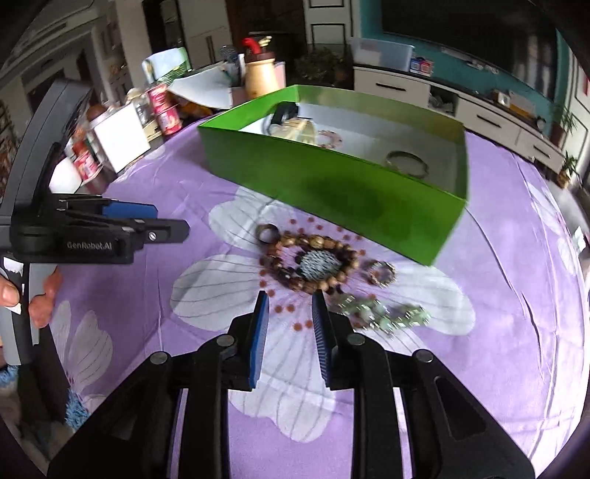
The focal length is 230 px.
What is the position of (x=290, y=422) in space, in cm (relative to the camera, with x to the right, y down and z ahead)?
(-0.1, 11.2, 10.6)

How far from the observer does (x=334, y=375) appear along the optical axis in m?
0.063

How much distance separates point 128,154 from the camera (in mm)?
365

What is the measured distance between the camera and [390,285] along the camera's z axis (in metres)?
0.162

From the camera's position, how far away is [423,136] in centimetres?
25.9

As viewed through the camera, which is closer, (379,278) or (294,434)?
(294,434)

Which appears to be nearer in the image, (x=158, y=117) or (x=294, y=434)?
(x=294, y=434)

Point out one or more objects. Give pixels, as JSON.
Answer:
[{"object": "green bead chain", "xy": [379, 313]}, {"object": "wooden bead bracelet", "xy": [313, 264]}, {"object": "dark ring", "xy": [267, 233]}, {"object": "thin bangle", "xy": [407, 162]}, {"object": "small ring", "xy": [381, 272]}]

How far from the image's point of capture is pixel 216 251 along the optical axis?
198 mm

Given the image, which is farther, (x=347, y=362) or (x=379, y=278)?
(x=379, y=278)

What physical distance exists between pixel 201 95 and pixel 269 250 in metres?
0.427

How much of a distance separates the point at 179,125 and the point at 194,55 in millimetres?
2832

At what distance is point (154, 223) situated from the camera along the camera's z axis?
13.9 cm

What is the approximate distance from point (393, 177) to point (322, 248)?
0.281 ft

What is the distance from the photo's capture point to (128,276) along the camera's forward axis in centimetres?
18.5

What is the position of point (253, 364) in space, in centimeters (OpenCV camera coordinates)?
(-1.4, 4.6, 7.4)

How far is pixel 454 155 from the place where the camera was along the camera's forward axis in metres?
0.232

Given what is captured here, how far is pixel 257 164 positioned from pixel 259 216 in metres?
0.052
